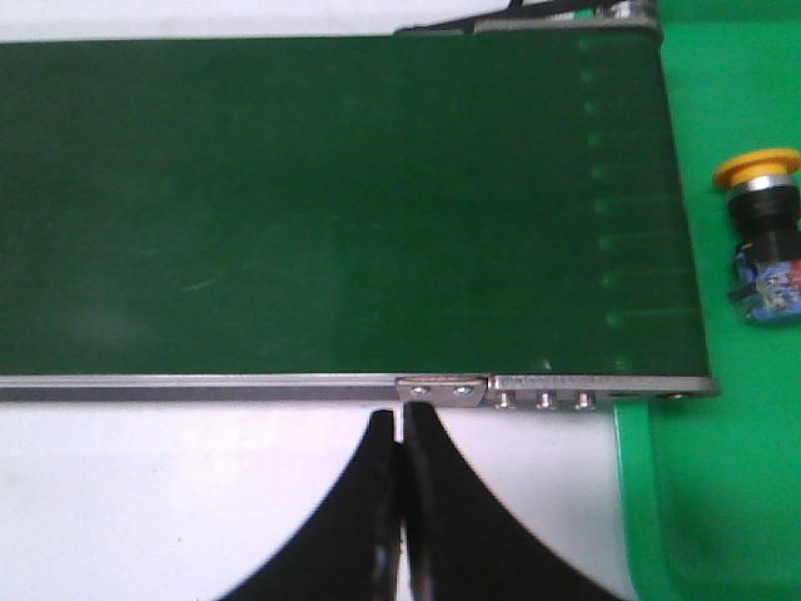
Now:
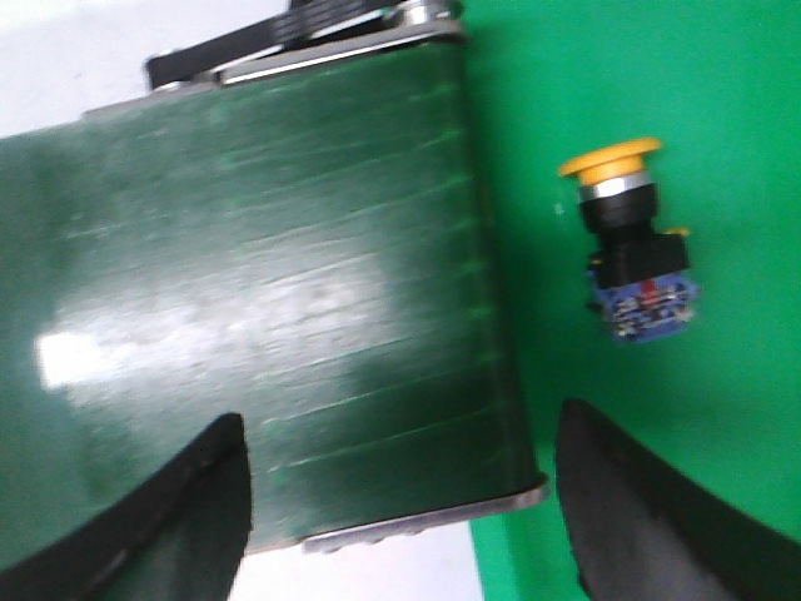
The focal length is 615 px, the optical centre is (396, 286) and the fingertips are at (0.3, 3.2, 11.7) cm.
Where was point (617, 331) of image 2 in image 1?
[768, 301]
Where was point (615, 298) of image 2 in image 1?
[767, 272]
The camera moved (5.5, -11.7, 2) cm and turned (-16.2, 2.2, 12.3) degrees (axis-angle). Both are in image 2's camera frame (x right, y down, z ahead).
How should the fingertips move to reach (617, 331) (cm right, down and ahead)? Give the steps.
Same point in image 1: (768, 301)
Lens distortion: small
With the camera's turn undone = (768, 301) rotated by (16.2, -2.2, -12.3) degrees = (730, 45)
Disparity in y = 45 − 331 = -286 px
Pixels from centre = 45 − 286 = -241 px
Depth = (focal length × move down − pixels from centre × move ahead) / disparity = (615 × (-11.7) − (-241) × 2) / (-286) = (-7195.5 − (-482)) / (-286) = -6713.5 / (-286) = 23.5 cm
Right of the camera = (x − centre x) × depth / focal length = (617 − 396) × 23.5 / 615 = 8.4 cm
Down from the camera = (y − centre y) × depth / focal length = (331 − 286) × 23.5 / 615 = 1.7 cm
Offset = (right, down, depth) − fingertips = (8.4, 1.7, 23.5) − (0.3, 3.2, 11.7) = (8.1, -1.5, 11.8) cm
Between the fingers? no
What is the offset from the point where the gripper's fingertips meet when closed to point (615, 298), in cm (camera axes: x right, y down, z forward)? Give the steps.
Same point in image 1: (767, 272)
Lens distortion: small
With the camera's turn undone = (767, 272) rotated by (16.2, -2.2, -12.3) degrees = (728, 14)
Disparity in y = 14 − 298 = -284 px
Pixels from centre = 14 − 286 = -272 px
Depth = (focal length × move down − pixels from centre × move ahead) / disparity = (615 × (-11.7) − (-272) × 2) / (-284) = (-7195.5 − (-544)) / (-284) = -6651.5 / (-284) = 23.4 cm
Right of the camera = (x − centre x) × depth / focal length = (615 − 396) × 23.4 / 615 = 8.3 cm
Down from the camera = (y − centre y) × depth / focal length = (298 − 286) × 23.4 / 615 = 0.5 cm
Offset = (right, down, depth) − fingertips = (8.3, 0.5, 23.4) − (0.3, 3.2, 11.7) = (8.0, -2.7, 11.7) cm
Between the fingers? no
